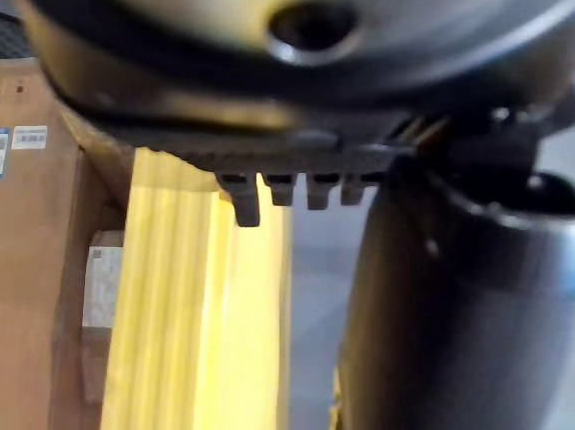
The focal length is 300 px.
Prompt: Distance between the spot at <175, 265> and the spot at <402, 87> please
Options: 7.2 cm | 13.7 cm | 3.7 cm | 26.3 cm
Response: 13.7 cm

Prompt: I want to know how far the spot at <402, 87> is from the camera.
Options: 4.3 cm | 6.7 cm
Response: 4.3 cm

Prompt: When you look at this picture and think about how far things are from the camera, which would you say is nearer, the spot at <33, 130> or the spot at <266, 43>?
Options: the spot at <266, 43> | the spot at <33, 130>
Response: the spot at <266, 43>

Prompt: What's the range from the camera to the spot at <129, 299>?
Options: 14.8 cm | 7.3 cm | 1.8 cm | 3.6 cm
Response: 14.8 cm

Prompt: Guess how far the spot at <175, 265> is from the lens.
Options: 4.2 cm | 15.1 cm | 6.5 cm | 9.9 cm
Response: 15.1 cm

